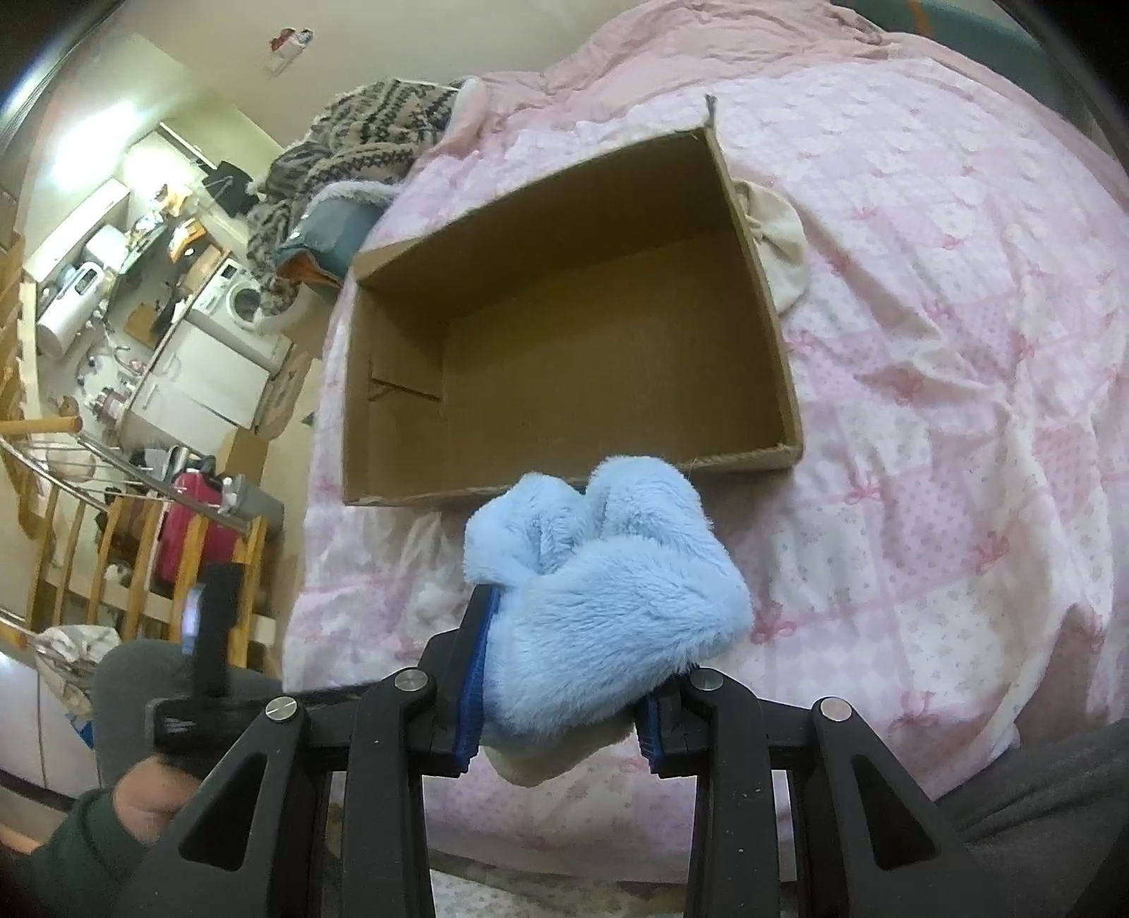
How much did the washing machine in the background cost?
Can't tell from the photo.
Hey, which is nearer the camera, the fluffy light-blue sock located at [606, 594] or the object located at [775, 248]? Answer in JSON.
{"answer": "fluffy light-blue sock"}
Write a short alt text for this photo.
A black gripper holds a fluffy light-blue item in front of an open cardboard box on a pink patterned bedspread.
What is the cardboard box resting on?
A pink and white patterned bedspread.
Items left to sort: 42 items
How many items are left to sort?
42 items
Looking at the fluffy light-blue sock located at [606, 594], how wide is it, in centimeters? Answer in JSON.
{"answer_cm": 5.7}
